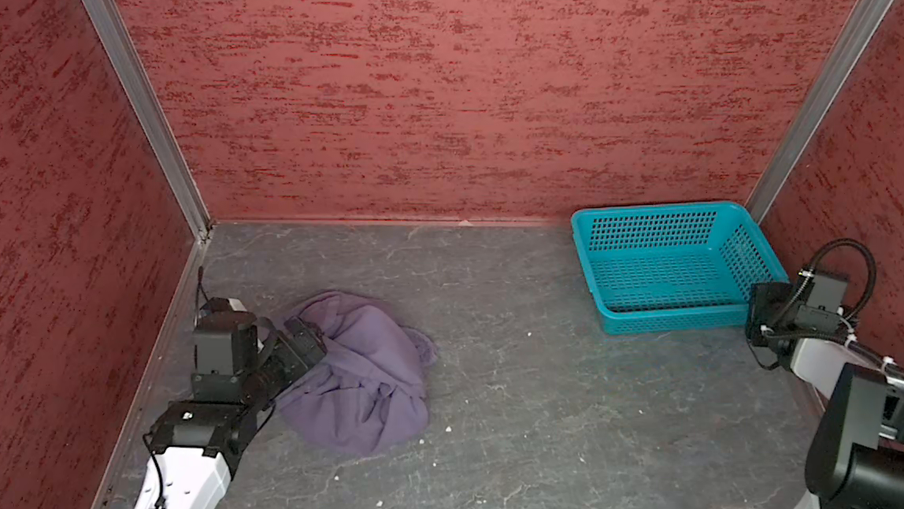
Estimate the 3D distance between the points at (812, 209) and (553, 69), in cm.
56.4
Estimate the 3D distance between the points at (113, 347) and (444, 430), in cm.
56.8
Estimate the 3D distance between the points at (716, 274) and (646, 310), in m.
0.275
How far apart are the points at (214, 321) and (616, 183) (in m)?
0.859
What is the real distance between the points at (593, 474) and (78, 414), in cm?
79.9
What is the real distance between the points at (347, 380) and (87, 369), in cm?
40.0
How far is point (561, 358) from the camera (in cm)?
103.0
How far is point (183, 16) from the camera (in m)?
0.920
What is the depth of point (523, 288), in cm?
113.0
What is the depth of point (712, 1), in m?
0.897
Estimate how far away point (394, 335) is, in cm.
93.9
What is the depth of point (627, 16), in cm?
91.1
